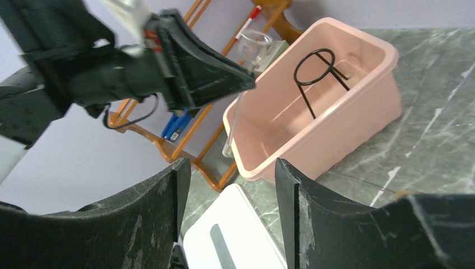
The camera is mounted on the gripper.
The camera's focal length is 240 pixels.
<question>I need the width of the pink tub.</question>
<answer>I'd estimate 28.7 centimetres.</answer>
